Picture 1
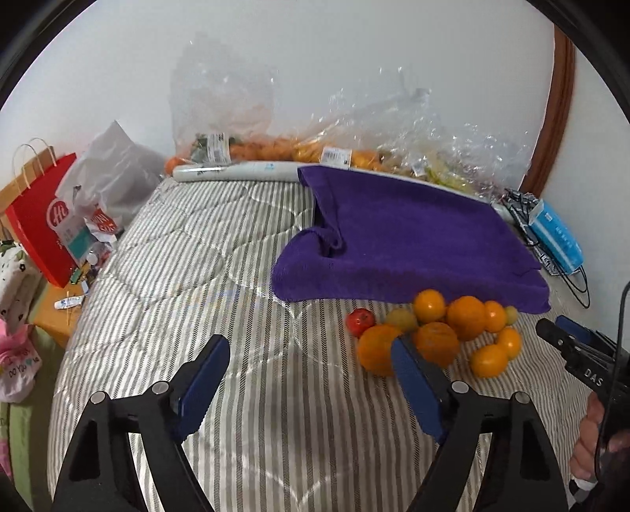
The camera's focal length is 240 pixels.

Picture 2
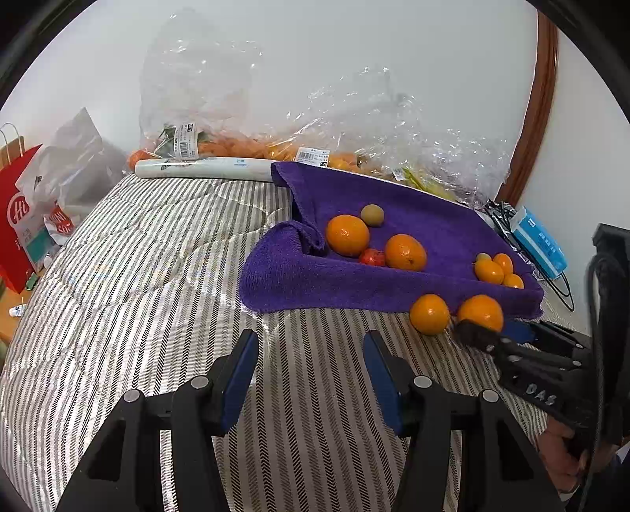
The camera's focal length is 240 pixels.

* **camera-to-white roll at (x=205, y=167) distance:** 298 mm
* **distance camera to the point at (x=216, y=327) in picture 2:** 151 mm
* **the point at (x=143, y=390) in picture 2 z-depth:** 105 mm
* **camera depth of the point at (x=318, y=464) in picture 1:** 126 mm
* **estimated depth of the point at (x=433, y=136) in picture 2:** 379 mm
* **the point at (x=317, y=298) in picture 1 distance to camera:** 223 mm
